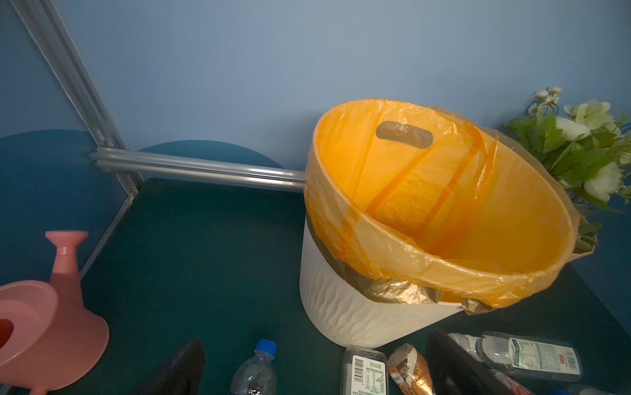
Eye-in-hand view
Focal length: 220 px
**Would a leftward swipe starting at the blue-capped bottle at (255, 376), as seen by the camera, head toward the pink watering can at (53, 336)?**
Yes

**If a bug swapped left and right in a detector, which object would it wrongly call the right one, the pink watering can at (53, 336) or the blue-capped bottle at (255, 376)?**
The pink watering can

